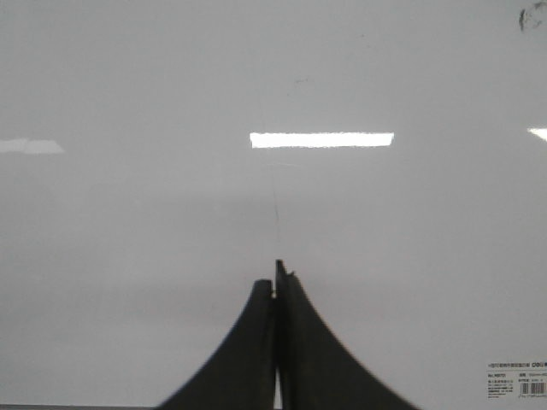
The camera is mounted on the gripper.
1. How far is the printed label at <519, 379> from me, looking through this camera?
About 310 millimeters.
2. Is the point at <408, 19> farther from the camera than the point at <362, 387>, or is it the other way around?
The point at <408, 19>.
3. Judge whether the point at <239, 342> lies more than 140 millimeters away from the camera.
No.
4. What's the range from the camera to the point at <108, 184>?
About 312 millimeters.
